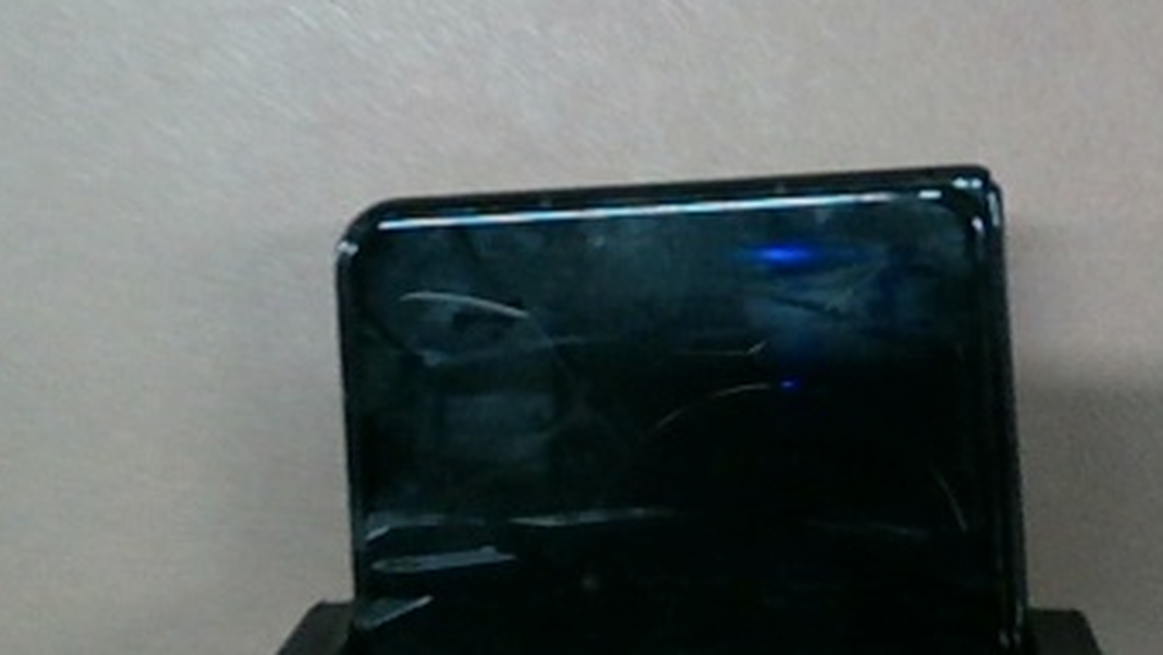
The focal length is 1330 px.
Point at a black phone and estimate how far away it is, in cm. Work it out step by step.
Pixel: (683, 469)
Endpoints: (360, 599), (1020, 560)
Span in pixels = sqrt((1020 - 360)^2 + (599 - 560)^2) = 661 px
True span: about 6.9 cm
Distance from the camera = focal length * true span / span in pixels = 1330 * 6.9 / 661 = 13.9 cm
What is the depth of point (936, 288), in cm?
13.5
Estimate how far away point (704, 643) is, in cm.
13.4
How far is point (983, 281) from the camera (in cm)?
13.6
